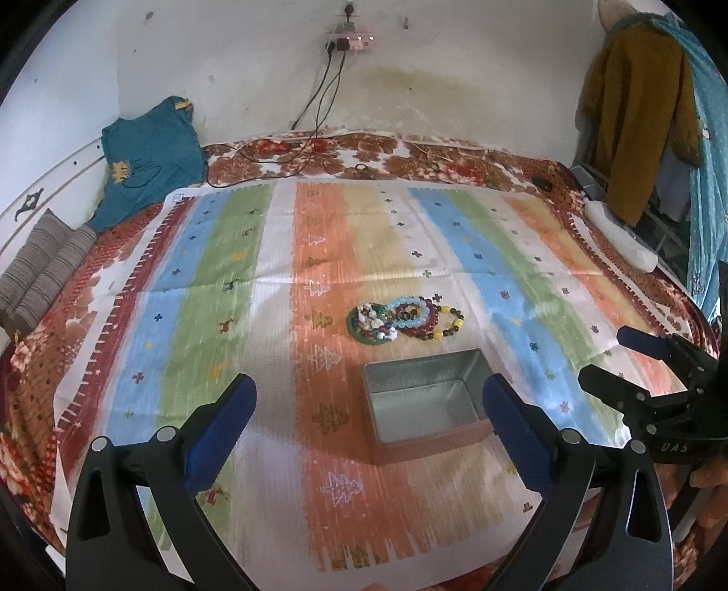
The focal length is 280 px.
<question>How far back from the lens is the surface at [244, 491]? Tell me briefly.</question>
<answer>Close to 8.3 inches.</answer>
<question>Note to self: check how much farther the surface at [539, 107] is from the camera than the surface at [195, 340]. Tell me briefly.</question>
<answer>by 20.1 inches</answer>
<question>For this photo, is the surface at [581, 238] or the surface at [207, 370] closer to the camera? Tell me briefly.</question>
<answer>Should be the surface at [207, 370].</answer>
<question>distance camera the surface at [507, 252]
Tell me briefly.</question>
<answer>I'd say 23.0 inches.</answer>
